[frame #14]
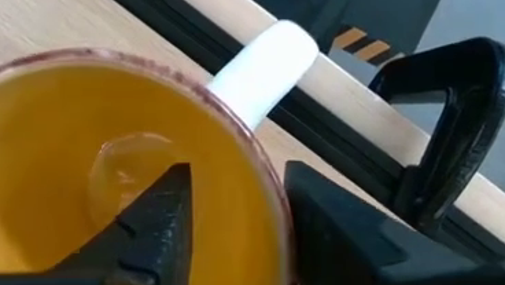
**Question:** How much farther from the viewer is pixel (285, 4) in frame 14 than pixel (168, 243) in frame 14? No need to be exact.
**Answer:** 51 cm

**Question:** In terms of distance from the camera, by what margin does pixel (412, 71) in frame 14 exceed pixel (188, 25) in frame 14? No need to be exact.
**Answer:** 6 cm

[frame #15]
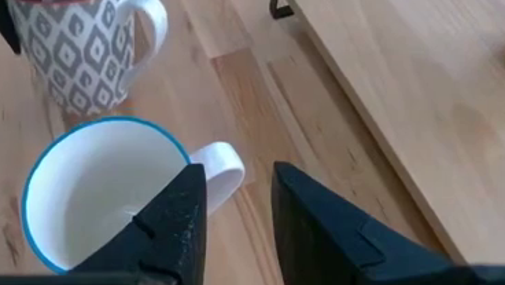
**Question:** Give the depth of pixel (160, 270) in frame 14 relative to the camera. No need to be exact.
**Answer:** 6 cm

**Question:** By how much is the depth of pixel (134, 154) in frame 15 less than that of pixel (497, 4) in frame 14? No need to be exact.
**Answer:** 88 cm

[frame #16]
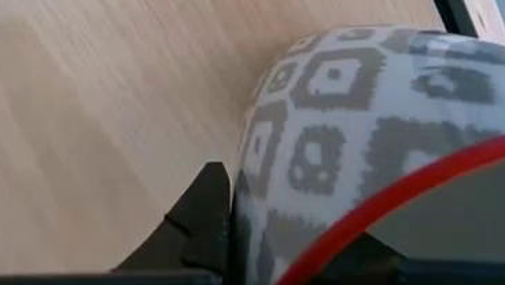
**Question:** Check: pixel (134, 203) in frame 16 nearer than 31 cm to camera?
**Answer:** yes

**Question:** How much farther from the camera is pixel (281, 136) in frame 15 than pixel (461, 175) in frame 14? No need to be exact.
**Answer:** 15 cm

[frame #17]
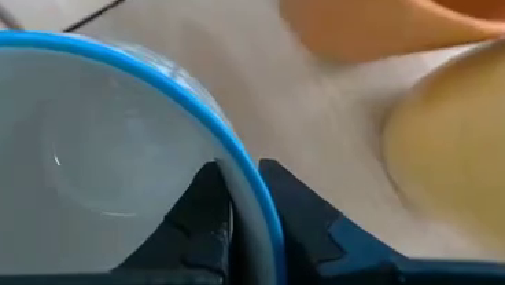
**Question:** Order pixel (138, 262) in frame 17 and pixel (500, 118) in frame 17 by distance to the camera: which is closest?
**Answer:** pixel (138, 262) in frame 17

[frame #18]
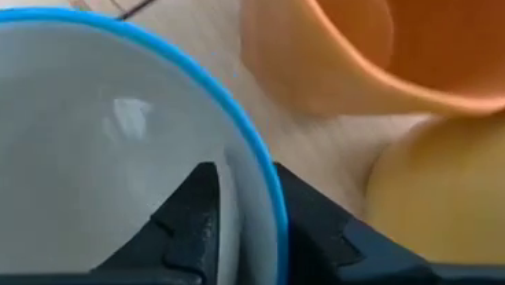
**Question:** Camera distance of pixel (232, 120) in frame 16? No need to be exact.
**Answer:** 16 cm

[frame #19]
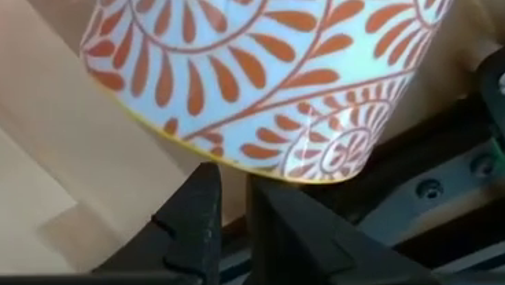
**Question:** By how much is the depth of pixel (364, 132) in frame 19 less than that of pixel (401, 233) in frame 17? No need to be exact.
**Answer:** 13 cm

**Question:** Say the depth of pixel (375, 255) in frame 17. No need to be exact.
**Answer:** 7 cm

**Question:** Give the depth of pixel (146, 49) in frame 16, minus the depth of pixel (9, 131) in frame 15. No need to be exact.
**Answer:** -19 cm

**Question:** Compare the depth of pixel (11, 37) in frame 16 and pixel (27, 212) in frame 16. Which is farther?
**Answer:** pixel (27, 212) in frame 16

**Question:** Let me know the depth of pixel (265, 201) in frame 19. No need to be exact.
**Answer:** 9 cm

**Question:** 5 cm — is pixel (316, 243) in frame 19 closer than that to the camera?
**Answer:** no

